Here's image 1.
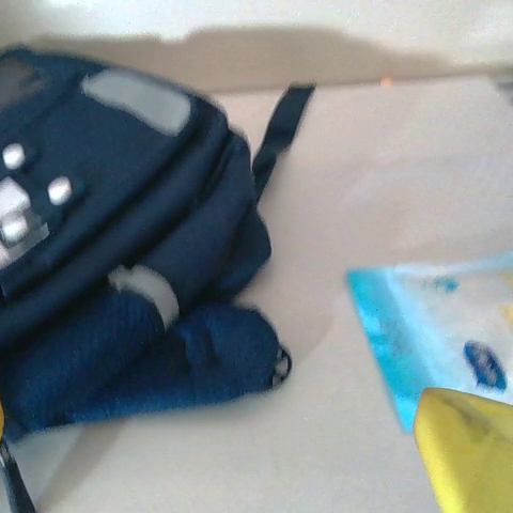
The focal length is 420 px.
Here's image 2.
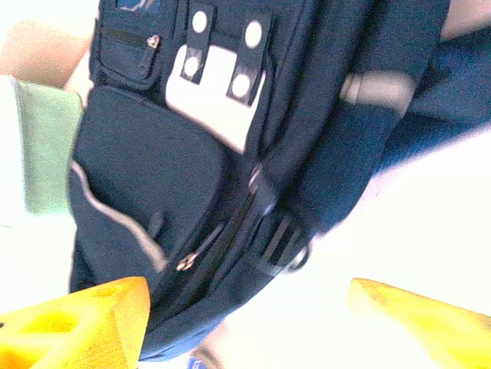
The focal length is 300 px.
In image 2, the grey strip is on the right.
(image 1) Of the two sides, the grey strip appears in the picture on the left.
